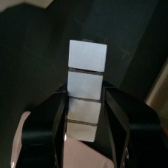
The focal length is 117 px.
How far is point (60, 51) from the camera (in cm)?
21.0
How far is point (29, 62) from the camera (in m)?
0.222
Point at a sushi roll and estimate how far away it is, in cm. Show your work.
Position in the image: (86, 62)
Endpoints: (67, 89), (100, 92)
Size in pixels = √((100 - 67)² + (92 - 89)²) = 33 px
Real size ≈ 3.3 cm
Depth = focal length × real size / size in pixels = 117 × 3.3 / 33 = 11.7 cm
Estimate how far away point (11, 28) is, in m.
0.213
